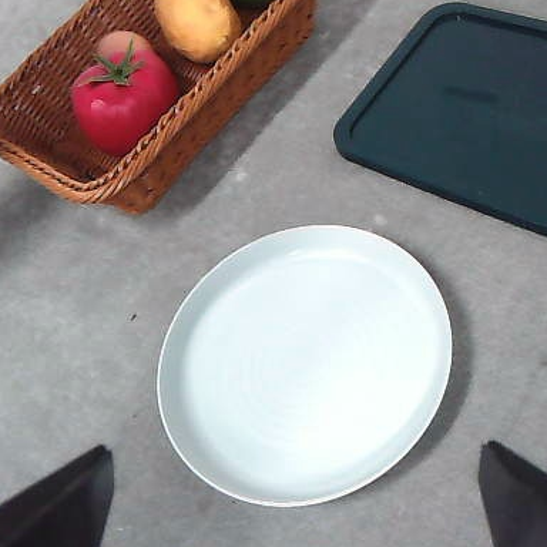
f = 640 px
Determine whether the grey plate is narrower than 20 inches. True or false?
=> true
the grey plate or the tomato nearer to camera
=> grey plate
